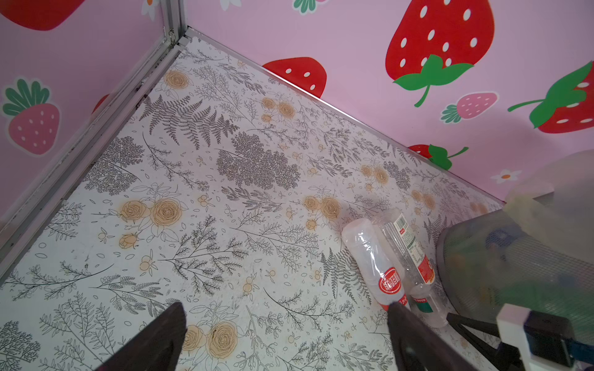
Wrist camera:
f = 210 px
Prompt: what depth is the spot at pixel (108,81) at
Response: 35.1 cm.

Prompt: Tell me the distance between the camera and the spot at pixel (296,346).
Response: About 30.2 cm.

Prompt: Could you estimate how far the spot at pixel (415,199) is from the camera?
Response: It's roughly 50.2 cm from the lens.

